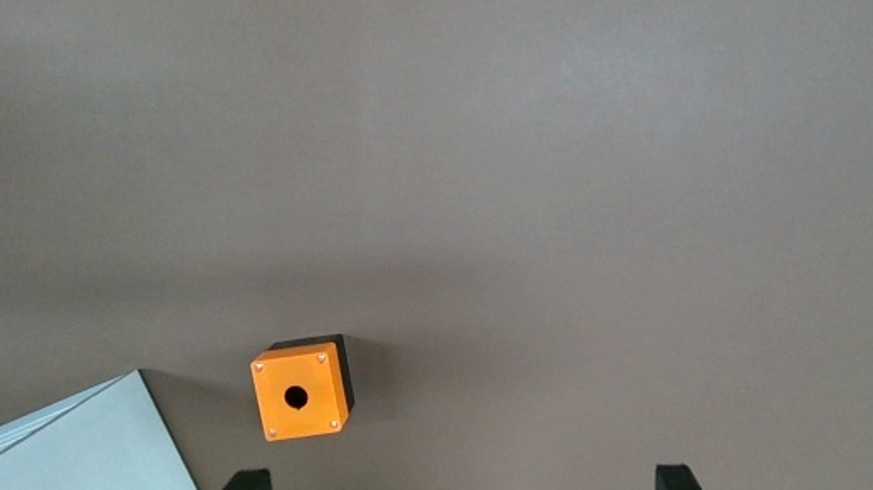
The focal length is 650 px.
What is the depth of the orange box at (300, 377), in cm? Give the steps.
Physical span ≈ 8.9 cm
Edges: (295, 341), (310, 436)
Span in pixels = √((310 - 295)² + (436 - 341)²) = 96 px
Depth = focal length × physical span / span in pixels = 650 × 8.9 / 96 = 60.3 cm
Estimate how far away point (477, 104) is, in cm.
62.1
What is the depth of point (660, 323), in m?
0.653
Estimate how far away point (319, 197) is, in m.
0.631
